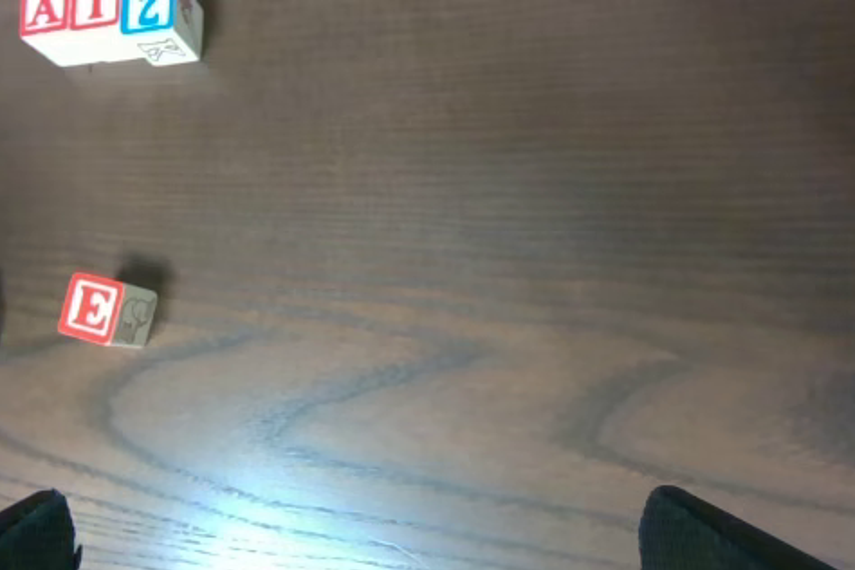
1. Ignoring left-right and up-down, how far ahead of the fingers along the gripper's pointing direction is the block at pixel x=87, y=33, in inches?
9.9 inches.
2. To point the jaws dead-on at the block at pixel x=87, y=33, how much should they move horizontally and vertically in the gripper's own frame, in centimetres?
You'd move 13.2 centimetres left and 8.2 centimetres up.
